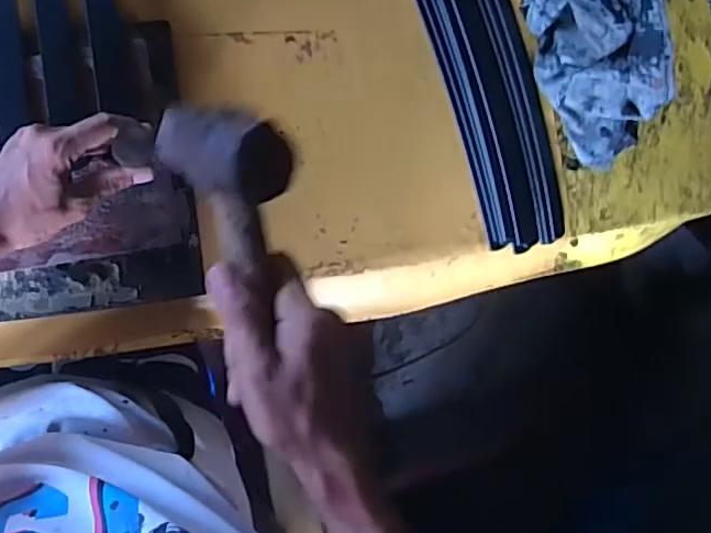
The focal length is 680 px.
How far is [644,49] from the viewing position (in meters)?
0.697

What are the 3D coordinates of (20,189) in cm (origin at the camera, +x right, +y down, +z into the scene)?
(-23.1, -5.4, 42.6)

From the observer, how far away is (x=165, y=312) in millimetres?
589

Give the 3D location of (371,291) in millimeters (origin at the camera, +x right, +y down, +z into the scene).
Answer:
(16, 24, 666)

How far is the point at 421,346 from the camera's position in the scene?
1603 millimetres

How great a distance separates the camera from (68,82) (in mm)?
507

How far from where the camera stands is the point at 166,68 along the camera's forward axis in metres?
0.560

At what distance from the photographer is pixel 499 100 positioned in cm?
70.1

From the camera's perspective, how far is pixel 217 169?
13.29 inches

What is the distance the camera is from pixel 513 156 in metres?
0.707

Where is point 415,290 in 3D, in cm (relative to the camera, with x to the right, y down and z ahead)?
(6.3, 2.4, 69.3)

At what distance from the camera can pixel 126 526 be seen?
0.342 metres
